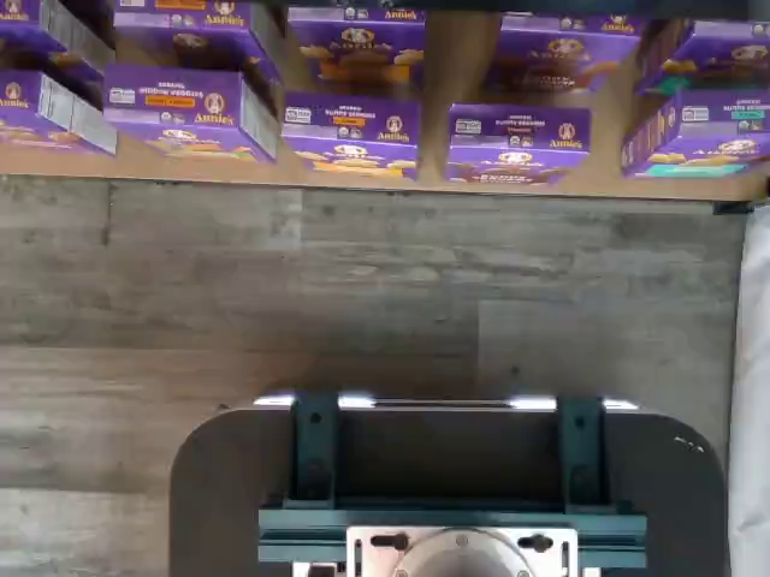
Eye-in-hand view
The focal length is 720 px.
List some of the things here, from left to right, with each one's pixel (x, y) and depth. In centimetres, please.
purple snack box: [36, 111], 73.9 cm
purple snack box: [43, 30], 75.8 cm
purple snack box: [178, 112], 73.2 cm
purple snack box: [221, 34], 75.5 cm
purple snack box: [366, 136], 72.8 cm
purple snack box: [374, 46], 79.3 cm
purple snack box: [489, 143], 72.8 cm
purple snack box: [532, 52], 77.7 cm
purple snack box: [686, 53], 77.5 cm
purple snack box: [710, 134], 72.2 cm

